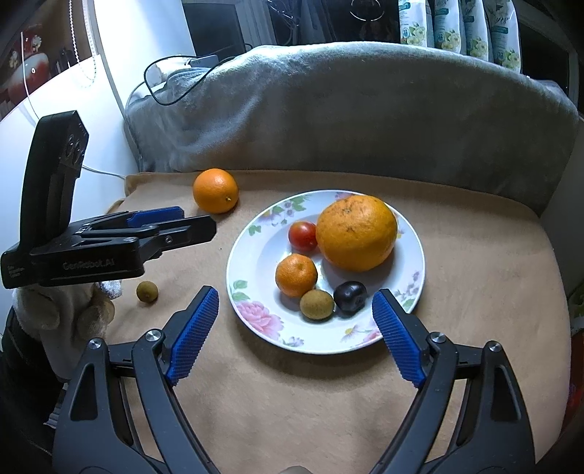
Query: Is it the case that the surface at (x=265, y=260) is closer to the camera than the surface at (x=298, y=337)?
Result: no
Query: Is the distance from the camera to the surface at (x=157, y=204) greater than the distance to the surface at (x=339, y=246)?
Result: yes
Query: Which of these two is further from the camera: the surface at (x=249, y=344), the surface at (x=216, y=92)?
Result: surface at (x=216, y=92)
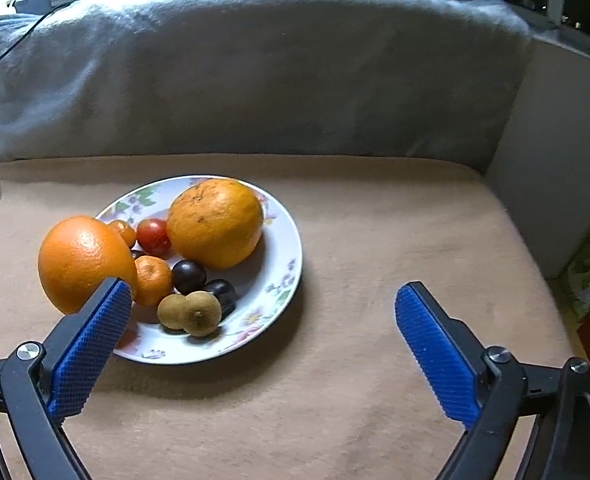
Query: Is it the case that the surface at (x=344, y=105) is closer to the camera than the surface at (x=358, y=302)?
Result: no
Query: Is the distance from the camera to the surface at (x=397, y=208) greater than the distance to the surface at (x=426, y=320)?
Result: yes
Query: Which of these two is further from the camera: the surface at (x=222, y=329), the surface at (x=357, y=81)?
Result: surface at (x=357, y=81)
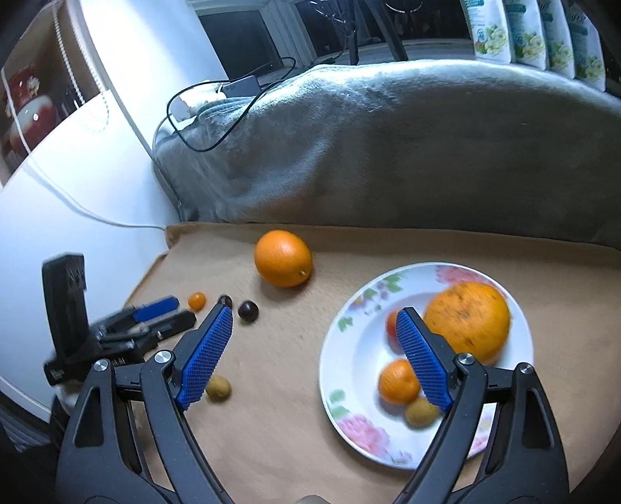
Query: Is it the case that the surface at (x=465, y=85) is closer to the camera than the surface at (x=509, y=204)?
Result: yes
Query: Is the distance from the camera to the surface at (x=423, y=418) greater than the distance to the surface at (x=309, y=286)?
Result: no
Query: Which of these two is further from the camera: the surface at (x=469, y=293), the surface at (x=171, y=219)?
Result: surface at (x=171, y=219)
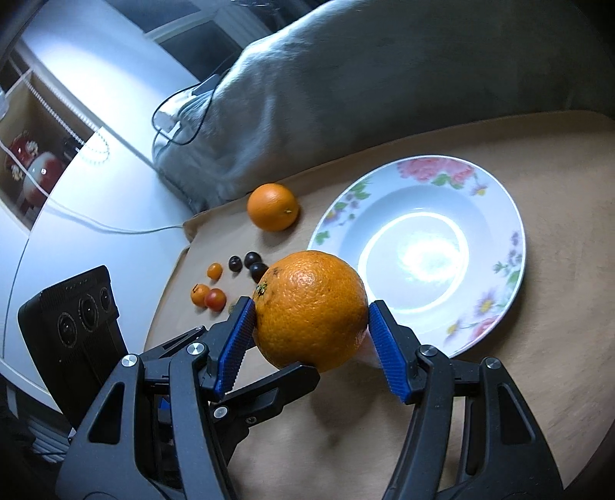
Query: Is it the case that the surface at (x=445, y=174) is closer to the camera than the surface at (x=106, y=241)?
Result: yes
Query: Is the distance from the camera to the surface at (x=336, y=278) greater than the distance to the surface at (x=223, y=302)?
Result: no
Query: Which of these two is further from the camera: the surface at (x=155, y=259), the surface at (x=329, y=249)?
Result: surface at (x=155, y=259)
